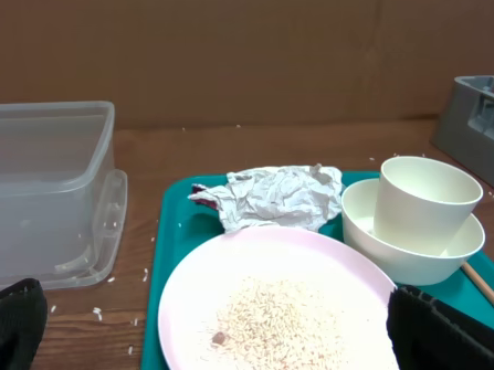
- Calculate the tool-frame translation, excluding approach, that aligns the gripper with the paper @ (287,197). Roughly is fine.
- 7 centimetres to the right; 10 centimetres down
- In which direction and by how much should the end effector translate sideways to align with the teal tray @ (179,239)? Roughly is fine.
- 4 centimetres to the left
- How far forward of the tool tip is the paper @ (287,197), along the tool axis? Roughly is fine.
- 24 centimetres
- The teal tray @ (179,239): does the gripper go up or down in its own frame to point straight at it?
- down
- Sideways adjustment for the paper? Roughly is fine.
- 7 centimetres to the right
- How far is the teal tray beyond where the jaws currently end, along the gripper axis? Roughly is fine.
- 23 centimetres
